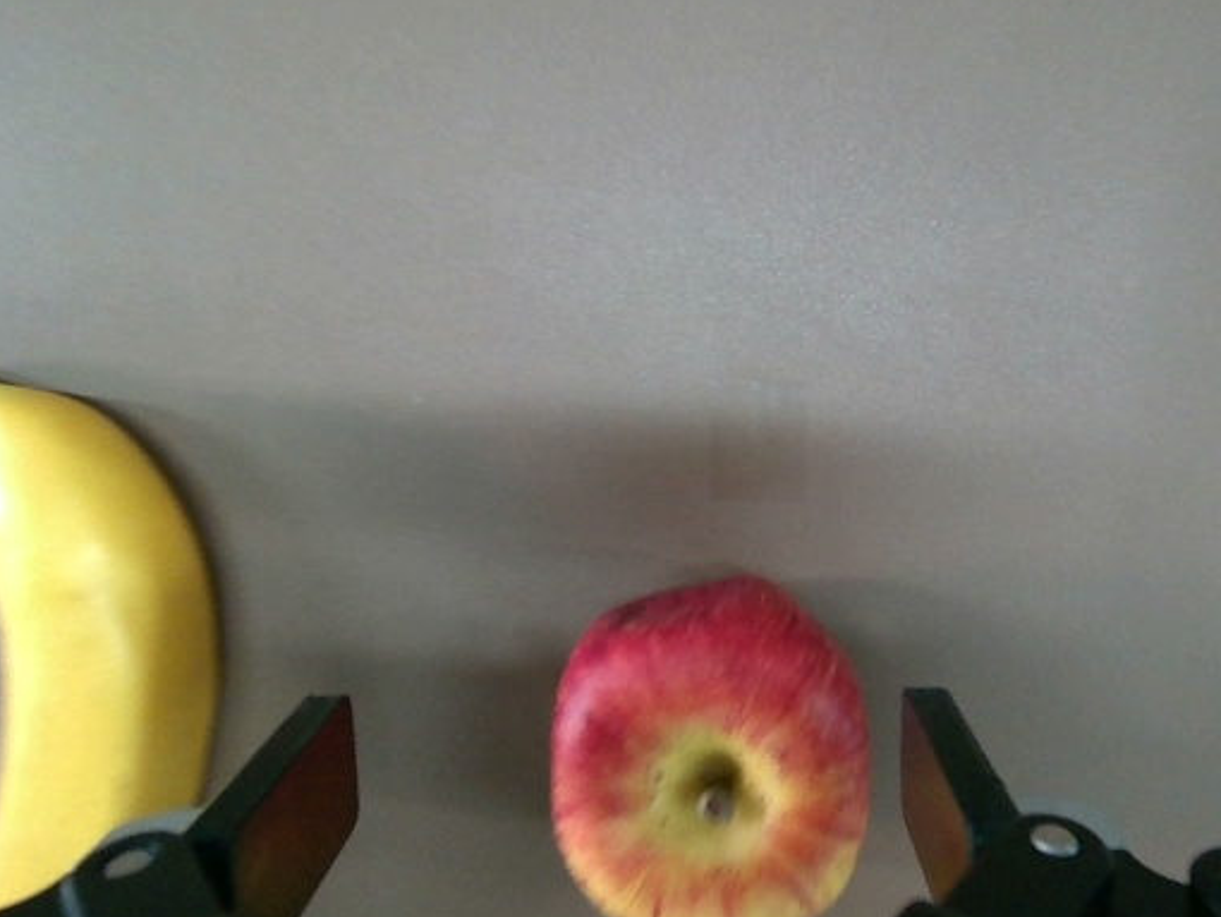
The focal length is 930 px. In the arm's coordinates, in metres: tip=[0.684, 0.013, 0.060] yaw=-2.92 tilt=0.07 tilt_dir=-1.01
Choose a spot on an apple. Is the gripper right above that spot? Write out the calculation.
Apple: at (709, 760)
Spot straight below the gripper: (647, 653)
Gap right in the image ≈ 0.013 m
Gap up in the image ≈ -0.020 m
Image right, in the arm's axes = (cos(yaw), sin(yaw)) = (cos(-2.92), sin(-2.92)) = (-0.976, -0.220)
Image up, in the arm's axes = (-sin(yaw), cos(yaw)) = (0.220, -0.976)
Move = gap right × image right + gap up × image up = 0.013 × (-0.976, -0.220) + (-0.020) × (0.220, -0.976) = (-0.017, 0.017) m
Goal = tip + move = (0.684, 0.013) + (-0.017, 0.017) = (0.667, 0.030) m
Length of the move = √((-0.017)² + 0.017²) = 0.024 m
Lined up (within 0.02 m)? 0.024 ≥ 0.02, so no
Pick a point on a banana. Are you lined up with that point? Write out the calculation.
Banana: at (87, 616)
Spot straight below the gripper: (647, 653)
Gap right in the image ≈ -0.129 m
Gap up in the image ≈ 0.006 m
Image right, in the arm's axes = (cos(yaw), sin(yaw)) = (cos(-2.92), sin(-2.92)) = (-0.976, -0.220)
Image up, in the arm's axes = (-sin(yaw), cos(yaw)) = (0.220, -0.976)
Move = gap right × image right + gap up × image up = -0.129 × (-0.976, -0.220) + 0.006 × (0.220, -0.976) = (0.127, 0.023) m
Goal = tip + move = (0.684, 0.013) + (0.127, 0.023) = (0.811, 0.036) m
Length of the move = √(0.127² + 0.023²) = 0.129 m
Lined up (within 0.02 m)? 0.129 ≥ 0.02, so no
